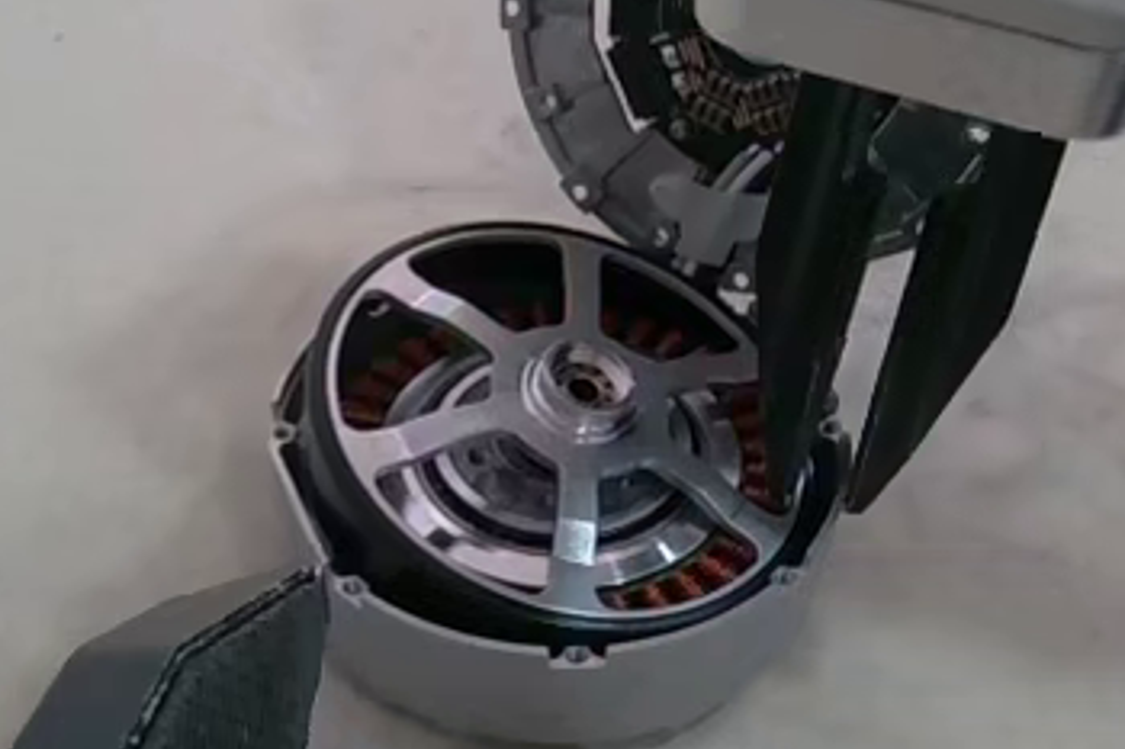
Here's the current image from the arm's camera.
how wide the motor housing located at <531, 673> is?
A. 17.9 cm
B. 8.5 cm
B
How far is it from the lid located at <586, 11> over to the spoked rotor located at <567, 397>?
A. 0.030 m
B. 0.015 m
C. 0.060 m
C
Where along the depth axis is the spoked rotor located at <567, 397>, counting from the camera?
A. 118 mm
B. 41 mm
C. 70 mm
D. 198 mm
D
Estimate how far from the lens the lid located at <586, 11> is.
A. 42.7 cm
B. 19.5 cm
B
